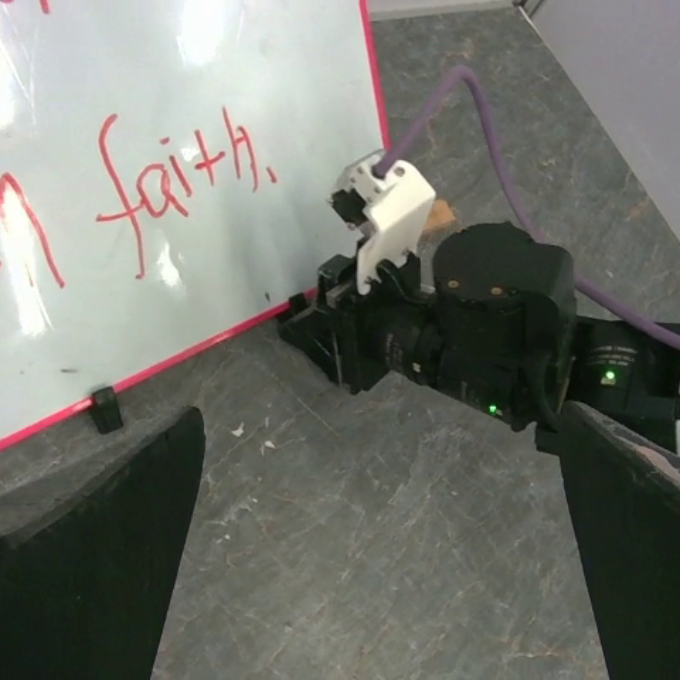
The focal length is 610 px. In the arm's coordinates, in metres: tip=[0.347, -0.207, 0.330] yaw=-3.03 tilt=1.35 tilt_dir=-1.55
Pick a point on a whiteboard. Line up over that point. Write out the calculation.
Whiteboard: at (61, 162)
Where the gripper would land: (209, 560)
Error right in the image ~ -0.123 m
Error up in the image ~ 0.201 m
Image right, in the arm's axes = (cos(yaw), sin(yaw)) = (cos(-3.03), sin(-3.03)) = (-0.994, -0.111)
Image up, in the arm's axes = (-sin(yaw), cos(yaw)) = (0.111, -0.994)
Move = error right * image right + error up * image up = -0.123 * (-0.994, -0.111) + 0.201 * (0.111, -0.994) = (0.145, -0.186) m
Goal = tip + move = (0.347, -0.207) + (0.145, -0.186) = (0.492, -0.393) m
Length of the move = sqrt(0.145**2 + (-0.186)**2) = 0.236 m
Lined up before moving (within 0.02 m)? 0.236 >= 0.02, so no
